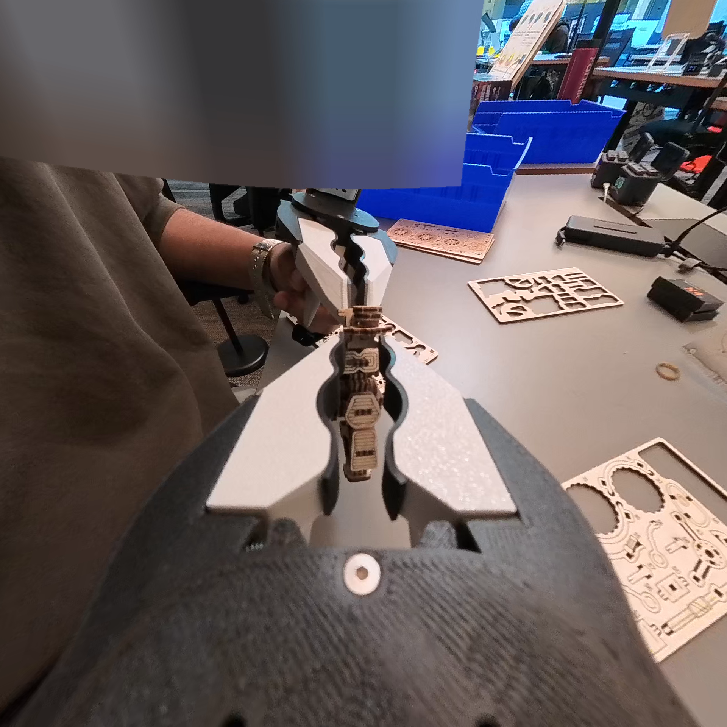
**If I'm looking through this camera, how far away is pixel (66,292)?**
It's roughly 181 mm from the lens.

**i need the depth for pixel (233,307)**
Roughly 1600 mm.

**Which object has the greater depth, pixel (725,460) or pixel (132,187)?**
Looks like pixel (132,187).

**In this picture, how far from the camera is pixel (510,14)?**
Depth: 4771 mm.

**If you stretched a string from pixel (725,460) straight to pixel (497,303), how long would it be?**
About 235 mm.

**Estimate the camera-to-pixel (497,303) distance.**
It's roughly 378 mm from the lens.

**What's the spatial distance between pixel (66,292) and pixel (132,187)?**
Looks like 180 mm.

